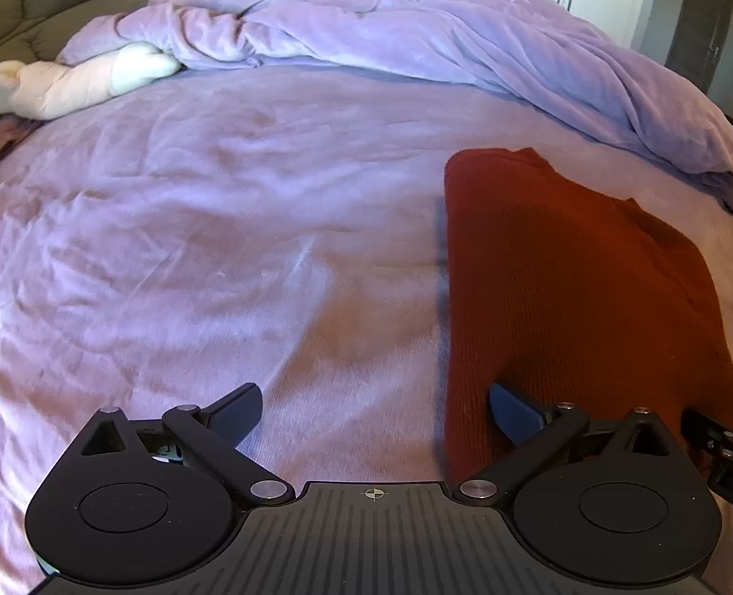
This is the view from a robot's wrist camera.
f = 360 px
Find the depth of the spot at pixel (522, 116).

About 42.7 cm.

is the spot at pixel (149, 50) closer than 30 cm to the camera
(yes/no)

No.

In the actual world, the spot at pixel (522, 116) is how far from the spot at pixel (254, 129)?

About 36.3 cm.

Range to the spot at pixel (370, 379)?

About 18.7 cm.

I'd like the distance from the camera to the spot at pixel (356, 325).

About 20.9 cm.

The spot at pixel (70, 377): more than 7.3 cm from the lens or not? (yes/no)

Yes.

